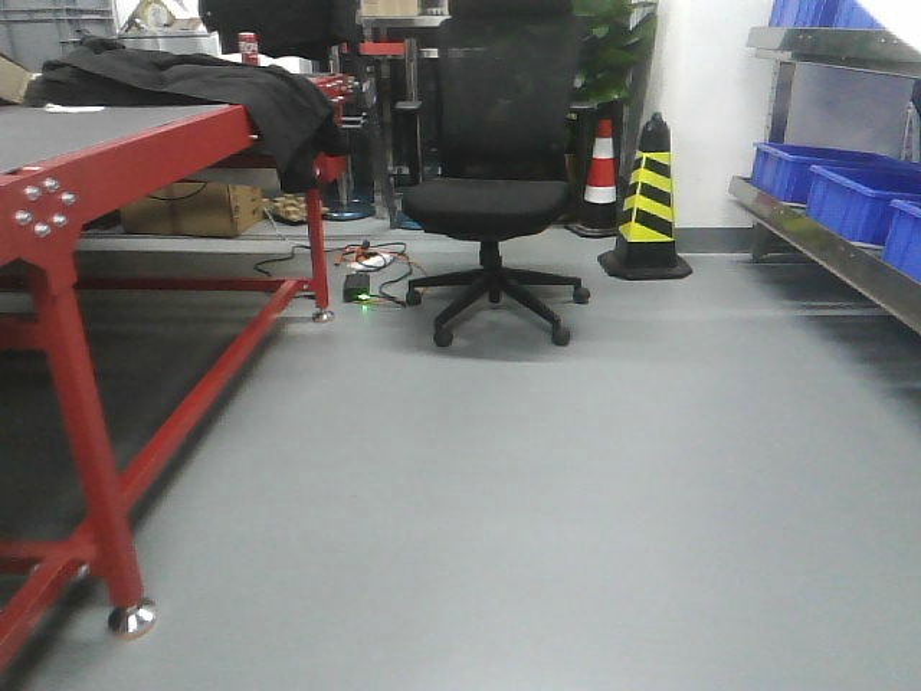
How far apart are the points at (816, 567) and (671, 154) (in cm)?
191.8
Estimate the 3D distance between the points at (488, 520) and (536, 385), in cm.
61.4
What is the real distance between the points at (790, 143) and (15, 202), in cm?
280.2
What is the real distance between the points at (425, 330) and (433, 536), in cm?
107.5
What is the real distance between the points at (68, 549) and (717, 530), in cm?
120.9
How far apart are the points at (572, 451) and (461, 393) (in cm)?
39.6
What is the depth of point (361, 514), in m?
1.49
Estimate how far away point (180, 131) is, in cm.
138.0
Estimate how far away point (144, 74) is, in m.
1.73
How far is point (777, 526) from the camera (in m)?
1.43
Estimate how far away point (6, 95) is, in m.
1.75
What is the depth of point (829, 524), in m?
1.43
